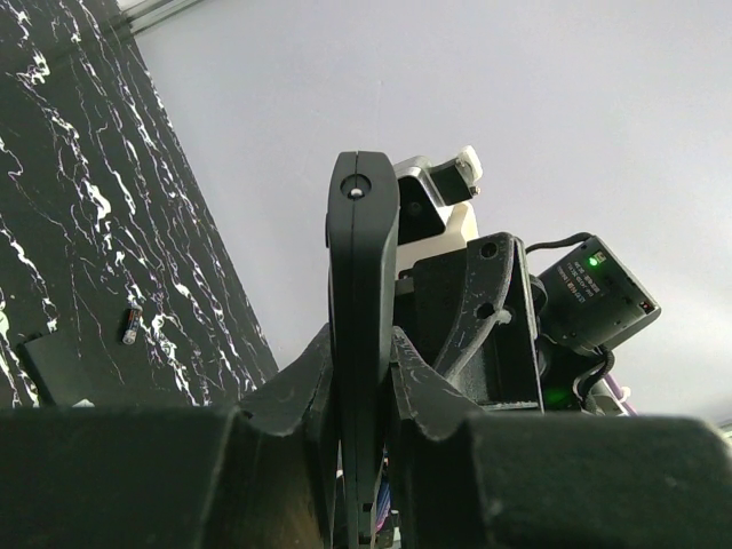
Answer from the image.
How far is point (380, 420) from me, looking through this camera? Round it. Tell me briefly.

It's about 4 inches away.

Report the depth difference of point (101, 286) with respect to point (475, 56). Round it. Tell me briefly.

Something like -12 inches.

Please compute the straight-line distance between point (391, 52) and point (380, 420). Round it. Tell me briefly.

My estimate is 29 inches.

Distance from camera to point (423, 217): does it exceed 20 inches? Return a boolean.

False

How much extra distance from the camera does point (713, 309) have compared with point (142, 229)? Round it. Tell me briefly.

Around 9 inches deeper.

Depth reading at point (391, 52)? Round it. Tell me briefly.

It's about 29 inches away.

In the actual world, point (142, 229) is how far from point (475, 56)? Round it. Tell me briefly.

They're about 22 inches apart.

